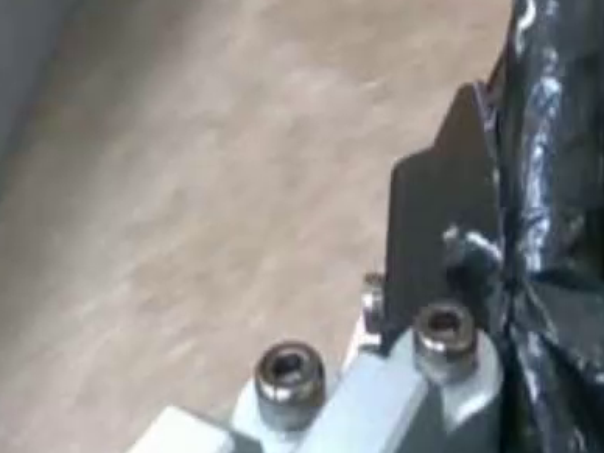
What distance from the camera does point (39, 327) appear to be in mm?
536

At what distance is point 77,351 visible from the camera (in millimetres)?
521

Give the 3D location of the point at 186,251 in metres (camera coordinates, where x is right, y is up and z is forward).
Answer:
(-0.077, -0.012, 0.540)

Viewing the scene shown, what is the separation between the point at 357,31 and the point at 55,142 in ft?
0.811

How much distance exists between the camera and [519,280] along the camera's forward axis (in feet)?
0.337

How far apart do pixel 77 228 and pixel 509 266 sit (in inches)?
19.82

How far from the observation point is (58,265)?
1.836ft

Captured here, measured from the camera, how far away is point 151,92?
0.626 metres

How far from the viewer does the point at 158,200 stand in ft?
1.862

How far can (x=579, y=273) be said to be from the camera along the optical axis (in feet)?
0.330

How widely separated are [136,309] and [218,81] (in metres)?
0.162

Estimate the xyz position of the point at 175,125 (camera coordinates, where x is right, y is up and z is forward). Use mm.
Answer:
(-96, 59, 601)

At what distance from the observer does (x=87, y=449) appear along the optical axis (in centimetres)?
48.5

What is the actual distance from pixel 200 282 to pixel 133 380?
0.063 m

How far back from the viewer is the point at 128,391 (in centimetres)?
49.9

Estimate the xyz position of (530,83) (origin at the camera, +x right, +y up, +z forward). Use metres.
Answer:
(0.035, 0.016, 0.110)
